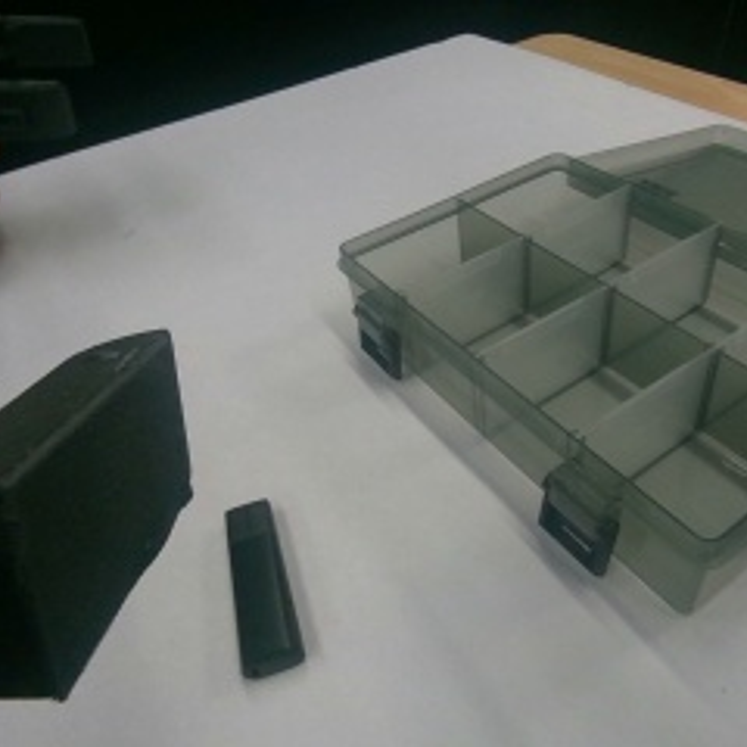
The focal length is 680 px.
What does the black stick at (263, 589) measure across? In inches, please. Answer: 0.7 in
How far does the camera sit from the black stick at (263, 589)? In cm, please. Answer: 20.9 cm
